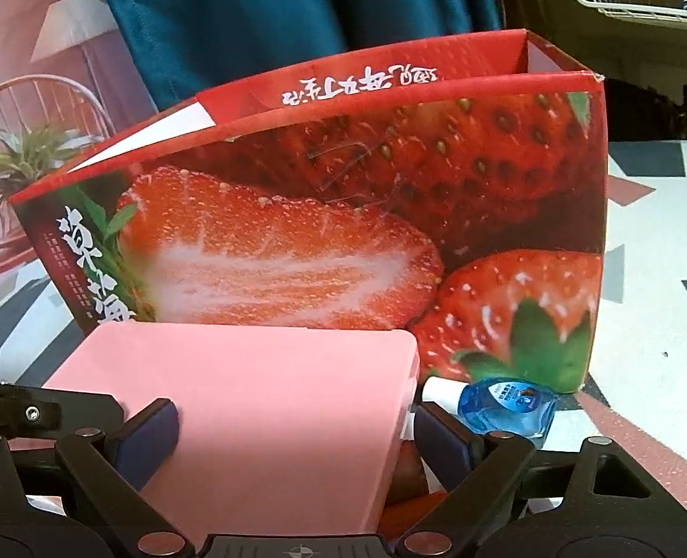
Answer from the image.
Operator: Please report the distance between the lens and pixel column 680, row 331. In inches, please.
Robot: The depth is 7.1in.
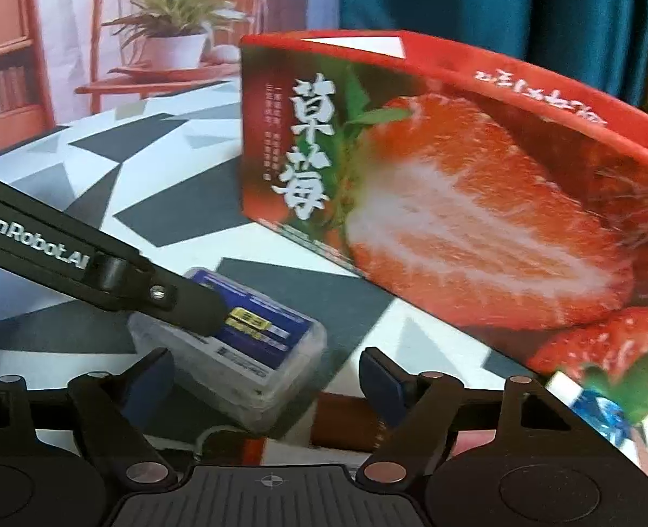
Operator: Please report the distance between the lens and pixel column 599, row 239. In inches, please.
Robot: The depth is 5.8in.
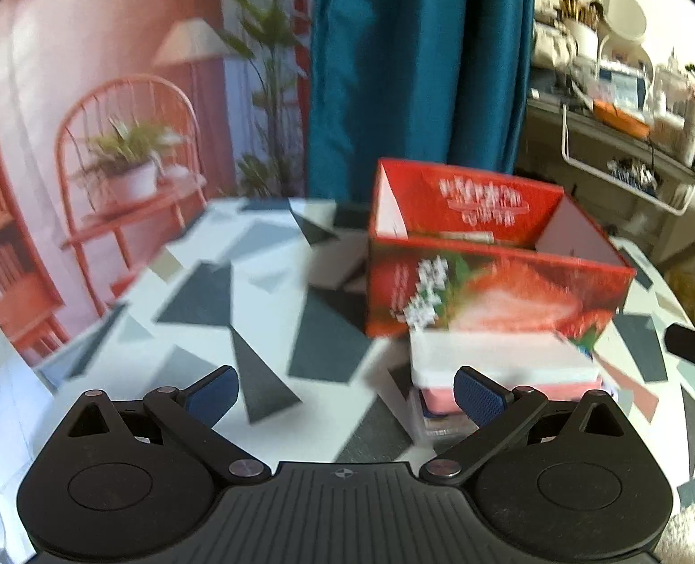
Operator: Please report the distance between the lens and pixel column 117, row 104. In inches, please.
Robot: The depth is 22.8in.
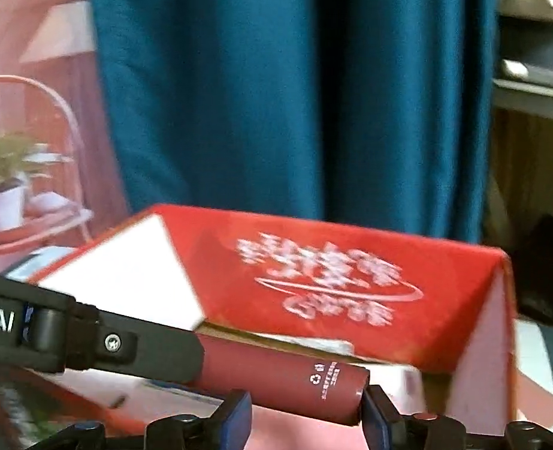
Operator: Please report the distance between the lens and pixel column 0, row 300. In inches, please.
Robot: The depth is 3.2in.
